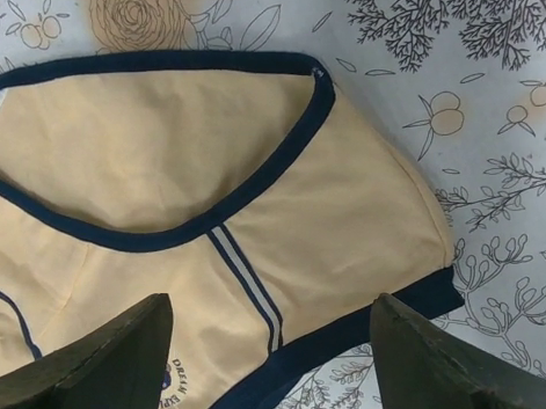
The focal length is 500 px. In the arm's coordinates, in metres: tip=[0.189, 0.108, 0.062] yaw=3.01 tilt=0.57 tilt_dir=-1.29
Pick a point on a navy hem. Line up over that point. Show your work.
Navy hem: at (155, 60)
Going straight down, the gripper lands at: (307, 239)
Gap right in the image ≈ -0.059 m
Gap up in the image ≈ 0.069 m
Image right, in the arm's axes = (cos(yaw), sin(yaw)) = (cos(3.01), sin(3.01)) = (-0.991, 0.131)
Image up, in the arm's axes = (-sin(yaw), cos(yaw)) = (-0.131, -0.991)
Move = gap right × image right + gap up × image up = -0.059 × (-0.991, 0.131) + 0.069 × (-0.131, -0.991) = (0.049, -0.076) m
New position = tip + move = (0.189, 0.108) + (0.049, -0.076) = (0.238, 0.032) m
Length of the move = √(0.049² + (-0.076)²) = 0.090 m
Lined up to begin with (within 0.02 m)? 0.090 ≥ 0.02, so no
